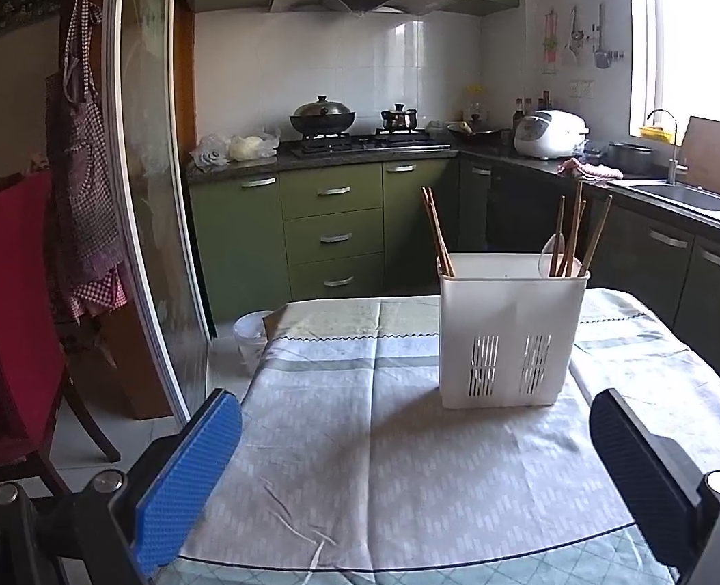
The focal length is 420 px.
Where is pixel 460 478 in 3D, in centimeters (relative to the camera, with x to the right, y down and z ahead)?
(8.9, 17.4, 35.6)

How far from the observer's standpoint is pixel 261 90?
208.9 centimetres

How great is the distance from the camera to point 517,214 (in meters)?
1.601

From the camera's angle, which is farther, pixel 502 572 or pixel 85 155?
pixel 85 155

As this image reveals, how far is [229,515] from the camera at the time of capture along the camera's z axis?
0.330 metres

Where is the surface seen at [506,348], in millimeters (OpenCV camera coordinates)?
(145, 56, 399)

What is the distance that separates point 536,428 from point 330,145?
1.887 metres

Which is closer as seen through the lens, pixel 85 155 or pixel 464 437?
pixel 464 437

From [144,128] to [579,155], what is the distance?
1701 millimetres

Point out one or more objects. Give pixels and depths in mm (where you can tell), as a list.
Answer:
- cloth-covered table (418, 513): 325 mm
- red chair (8, 322)
- white plastic utensil holder (510, 332): 390 mm
- clear spoon (546, 255)
- sliding glass door (151, 171)

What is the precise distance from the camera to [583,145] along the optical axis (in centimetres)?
161.1

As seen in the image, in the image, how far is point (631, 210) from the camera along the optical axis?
102.8cm

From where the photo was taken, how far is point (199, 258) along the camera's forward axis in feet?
6.042

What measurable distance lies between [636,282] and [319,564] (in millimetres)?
1186

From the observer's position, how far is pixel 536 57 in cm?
191.8

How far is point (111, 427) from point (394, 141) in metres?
1.884

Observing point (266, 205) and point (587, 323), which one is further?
point (266, 205)

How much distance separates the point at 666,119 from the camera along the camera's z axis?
4.436 feet
